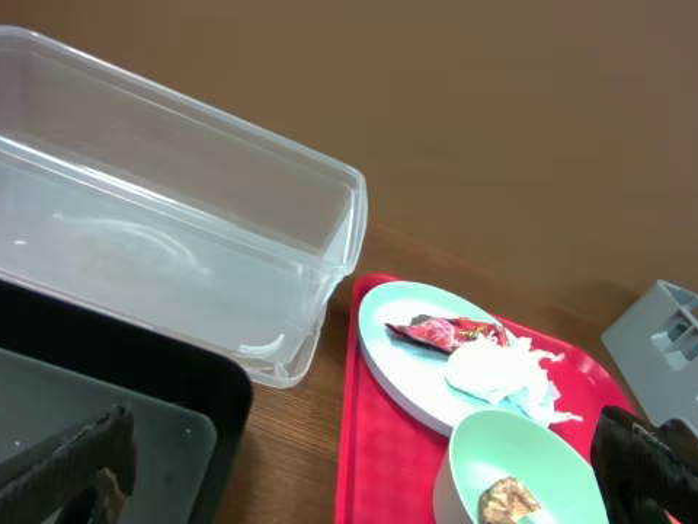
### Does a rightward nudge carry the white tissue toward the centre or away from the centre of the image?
away from the centre

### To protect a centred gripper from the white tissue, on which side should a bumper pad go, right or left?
right

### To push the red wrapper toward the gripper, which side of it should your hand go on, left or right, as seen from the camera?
right

